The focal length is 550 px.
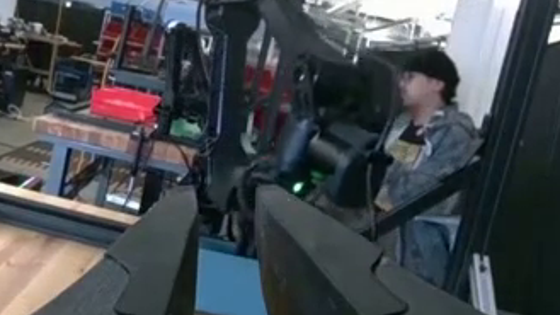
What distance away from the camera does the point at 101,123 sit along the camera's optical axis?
1.88 metres

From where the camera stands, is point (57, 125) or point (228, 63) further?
point (57, 125)

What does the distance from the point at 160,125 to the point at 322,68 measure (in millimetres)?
1443

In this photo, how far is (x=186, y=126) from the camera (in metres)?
2.01

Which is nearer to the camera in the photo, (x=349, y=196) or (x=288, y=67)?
(x=349, y=196)

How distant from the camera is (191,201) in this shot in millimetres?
97

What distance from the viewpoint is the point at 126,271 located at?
69mm

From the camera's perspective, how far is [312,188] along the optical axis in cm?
61.8

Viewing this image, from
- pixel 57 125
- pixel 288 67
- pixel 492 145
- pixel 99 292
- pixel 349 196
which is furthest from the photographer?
pixel 57 125

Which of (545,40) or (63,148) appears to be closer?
(545,40)

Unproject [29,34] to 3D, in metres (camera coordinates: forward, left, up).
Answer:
(5.207, 2.538, 1.242)

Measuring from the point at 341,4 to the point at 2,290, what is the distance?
462.7 cm

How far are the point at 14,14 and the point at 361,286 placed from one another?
601.0 centimetres

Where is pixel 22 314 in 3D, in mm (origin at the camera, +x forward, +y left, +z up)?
(524, 255, -157)

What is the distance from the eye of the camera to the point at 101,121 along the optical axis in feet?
6.29

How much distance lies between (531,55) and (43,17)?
544.6 centimetres

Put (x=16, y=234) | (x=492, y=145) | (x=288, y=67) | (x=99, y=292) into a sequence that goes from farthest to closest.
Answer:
(x=492, y=145), (x=16, y=234), (x=288, y=67), (x=99, y=292)

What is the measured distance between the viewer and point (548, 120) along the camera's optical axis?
126.13 inches

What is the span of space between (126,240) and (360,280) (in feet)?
0.11

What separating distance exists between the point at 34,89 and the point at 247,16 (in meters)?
5.51

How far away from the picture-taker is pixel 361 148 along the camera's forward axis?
1.844 ft

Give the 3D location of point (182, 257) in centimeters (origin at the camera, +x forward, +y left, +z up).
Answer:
(7.4, 1.3, -1.3)

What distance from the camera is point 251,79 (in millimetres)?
818
